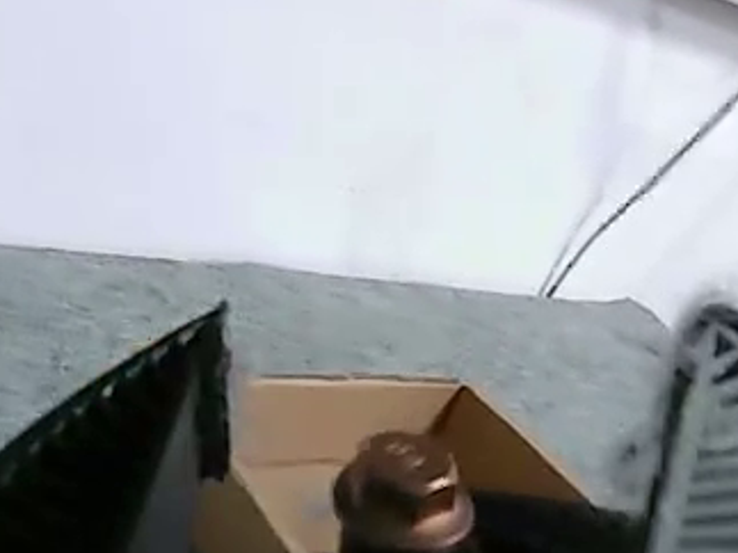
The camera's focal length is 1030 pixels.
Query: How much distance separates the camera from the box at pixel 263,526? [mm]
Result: ~325 millimetres.
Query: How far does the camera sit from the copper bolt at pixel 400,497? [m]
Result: ~0.147 metres.
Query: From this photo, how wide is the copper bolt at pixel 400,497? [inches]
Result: ~0.7 inches.
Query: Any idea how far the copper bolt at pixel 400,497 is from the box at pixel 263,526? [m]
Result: ~0.189 metres.
